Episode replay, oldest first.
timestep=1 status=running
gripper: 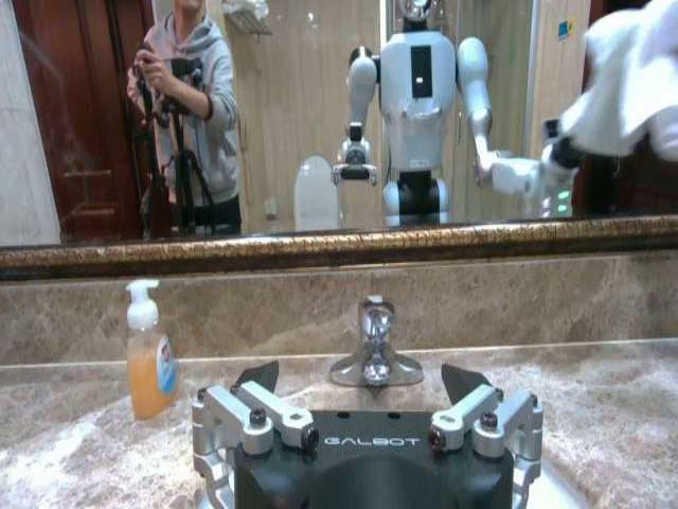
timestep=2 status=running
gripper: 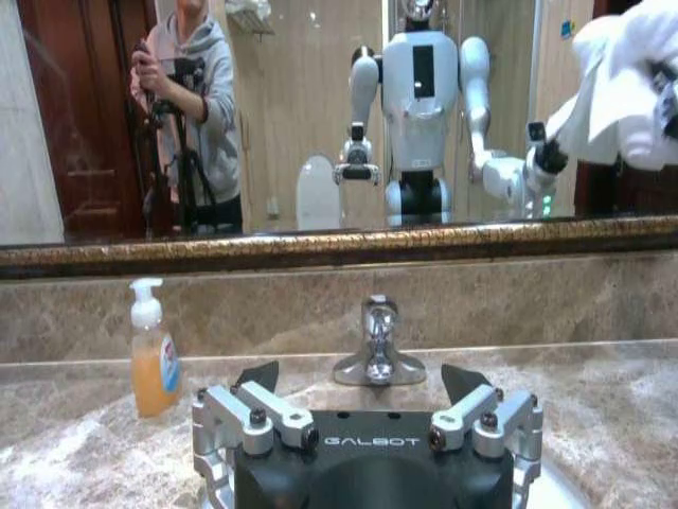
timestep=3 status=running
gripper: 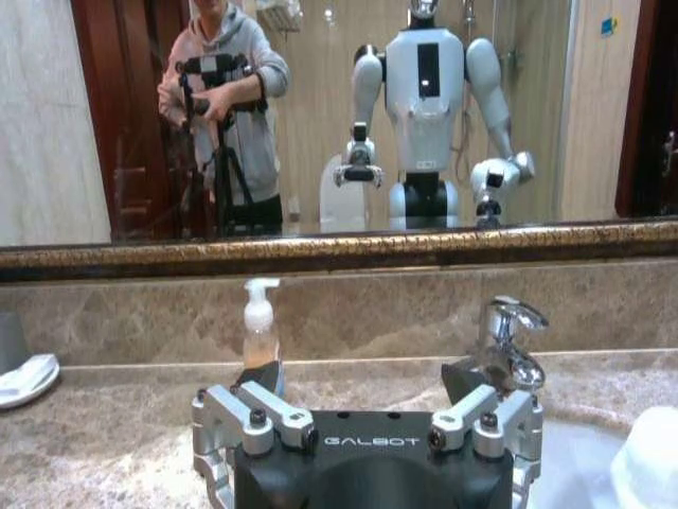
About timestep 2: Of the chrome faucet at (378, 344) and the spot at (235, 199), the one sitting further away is the spot at (235, 199).
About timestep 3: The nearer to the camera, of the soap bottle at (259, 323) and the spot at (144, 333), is the soap bottle at (259, 323).
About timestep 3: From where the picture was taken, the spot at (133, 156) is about 167.1 centimeters away.
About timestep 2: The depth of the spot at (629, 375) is 51.3 centimeters.
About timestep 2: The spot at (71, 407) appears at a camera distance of 52.7 centimeters.
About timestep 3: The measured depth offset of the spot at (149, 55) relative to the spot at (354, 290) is 104.7 centimeters.
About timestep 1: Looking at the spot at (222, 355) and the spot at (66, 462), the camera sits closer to the spot at (66, 462).
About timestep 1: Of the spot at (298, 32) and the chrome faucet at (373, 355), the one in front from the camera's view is the chrome faucet at (373, 355).
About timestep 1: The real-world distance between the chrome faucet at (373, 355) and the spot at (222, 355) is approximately 28.9 centimeters.
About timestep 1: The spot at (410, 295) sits 58.2 centimeters from the camera.
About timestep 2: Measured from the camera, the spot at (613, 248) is 56.0 centimeters away.
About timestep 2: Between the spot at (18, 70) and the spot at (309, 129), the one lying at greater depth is the spot at (309, 129).
